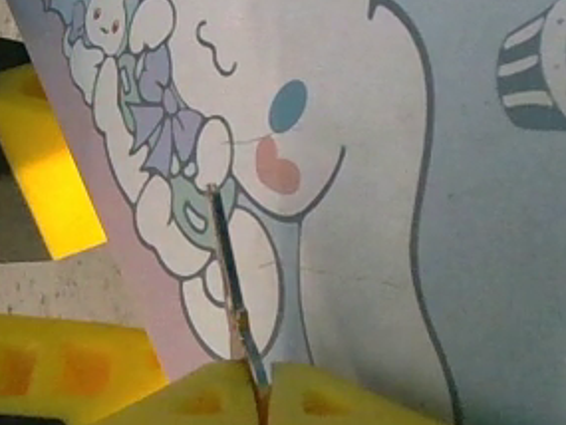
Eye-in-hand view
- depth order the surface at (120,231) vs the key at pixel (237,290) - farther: the surface at (120,231)
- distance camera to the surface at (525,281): 8.1 centimetres
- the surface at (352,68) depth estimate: 9.6 centimetres
